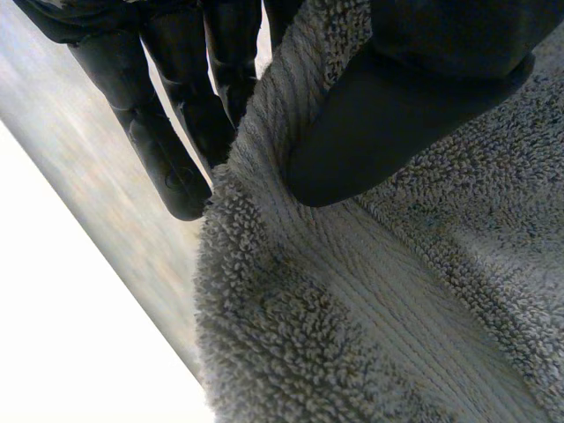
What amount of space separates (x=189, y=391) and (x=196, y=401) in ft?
0.07

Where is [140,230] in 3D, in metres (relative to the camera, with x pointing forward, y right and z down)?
(0.697, -0.288, 0.032)

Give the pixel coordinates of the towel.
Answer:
(397, 291)

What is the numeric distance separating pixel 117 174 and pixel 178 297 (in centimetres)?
27.8

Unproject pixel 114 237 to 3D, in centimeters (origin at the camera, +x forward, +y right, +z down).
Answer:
(70.1, -34.4, 4.7)

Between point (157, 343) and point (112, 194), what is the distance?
1.016 feet

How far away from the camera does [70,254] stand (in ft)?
2.20

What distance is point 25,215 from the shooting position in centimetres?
66.8

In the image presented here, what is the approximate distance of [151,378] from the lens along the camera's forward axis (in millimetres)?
636

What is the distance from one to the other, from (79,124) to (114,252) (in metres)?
0.26

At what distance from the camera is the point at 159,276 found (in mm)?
698

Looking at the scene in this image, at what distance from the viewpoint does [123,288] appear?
68.0cm

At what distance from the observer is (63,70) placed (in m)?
0.65

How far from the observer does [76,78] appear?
0.66 meters

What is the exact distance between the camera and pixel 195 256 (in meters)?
0.71
